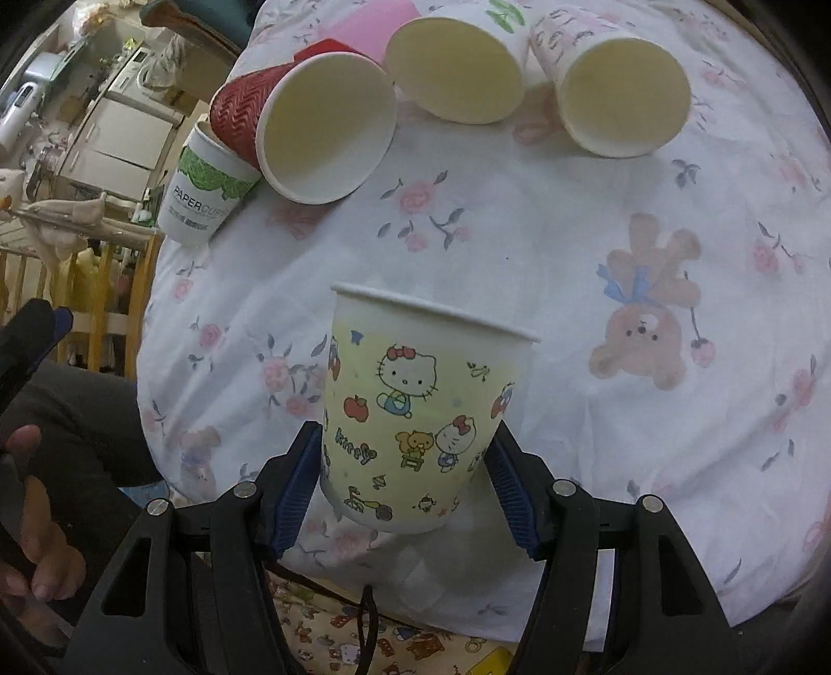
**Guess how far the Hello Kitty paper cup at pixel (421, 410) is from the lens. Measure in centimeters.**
7.9 cm

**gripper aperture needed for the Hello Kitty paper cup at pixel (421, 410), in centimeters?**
5.2 cm

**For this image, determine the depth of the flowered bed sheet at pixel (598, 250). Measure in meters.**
0.114 m

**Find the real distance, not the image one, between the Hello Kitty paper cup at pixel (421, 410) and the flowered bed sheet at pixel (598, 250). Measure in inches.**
4.1 in

